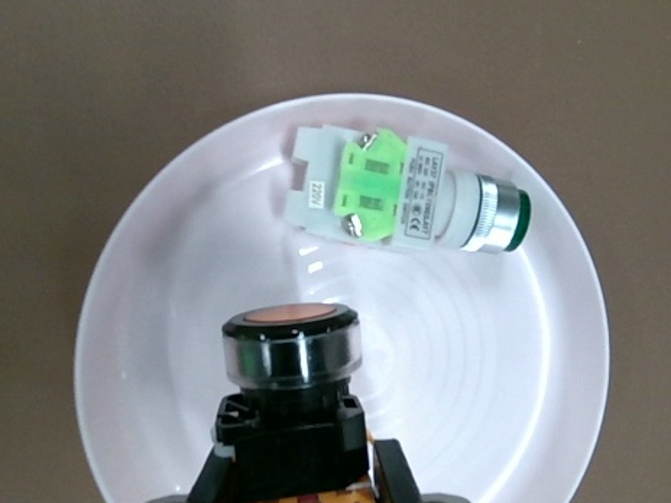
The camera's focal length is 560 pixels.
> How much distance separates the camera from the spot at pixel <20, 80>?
18.8 centimeters
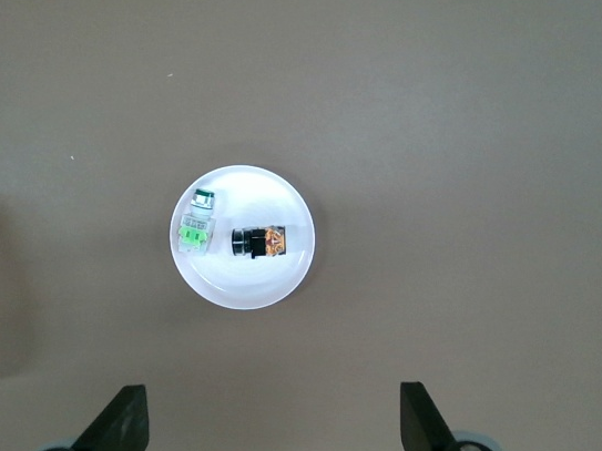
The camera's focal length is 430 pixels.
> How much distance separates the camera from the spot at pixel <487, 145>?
53.1 centimeters
